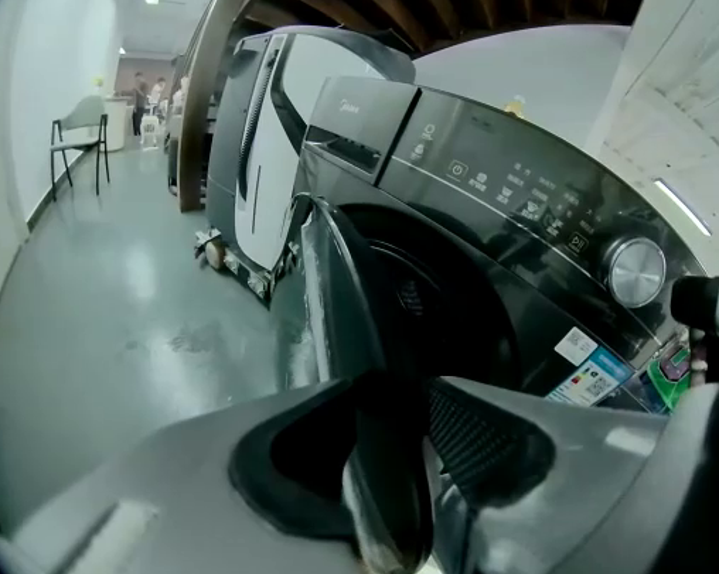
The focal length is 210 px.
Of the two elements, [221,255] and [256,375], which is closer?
[256,375]

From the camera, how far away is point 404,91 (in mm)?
186

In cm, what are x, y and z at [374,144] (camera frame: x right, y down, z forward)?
(1.5, -17.6, 23.1)

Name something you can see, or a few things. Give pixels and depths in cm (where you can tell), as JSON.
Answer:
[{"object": "white appliance", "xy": [265, 180], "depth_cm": 59.6}, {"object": "chair", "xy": [81, 137]}]

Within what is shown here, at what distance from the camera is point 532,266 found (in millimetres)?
162

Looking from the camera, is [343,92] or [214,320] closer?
[343,92]

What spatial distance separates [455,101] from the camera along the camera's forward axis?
16.0 centimetres

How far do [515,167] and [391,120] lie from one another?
150mm

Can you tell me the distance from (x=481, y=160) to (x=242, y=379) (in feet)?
2.83

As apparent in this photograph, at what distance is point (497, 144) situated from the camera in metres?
0.15

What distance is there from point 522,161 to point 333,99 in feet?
0.94

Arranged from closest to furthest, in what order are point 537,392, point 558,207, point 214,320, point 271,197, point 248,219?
1. point 558,207
2. point 537,392
3. point 271,197
4. point 248,219
5. point 214,320

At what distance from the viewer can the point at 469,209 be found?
7.29 inches

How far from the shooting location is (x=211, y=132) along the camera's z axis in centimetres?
113.2

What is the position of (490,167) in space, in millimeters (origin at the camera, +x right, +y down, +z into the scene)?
(121, -113, 160)

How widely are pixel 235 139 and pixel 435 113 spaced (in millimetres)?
727

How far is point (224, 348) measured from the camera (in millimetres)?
739

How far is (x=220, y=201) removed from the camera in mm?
750
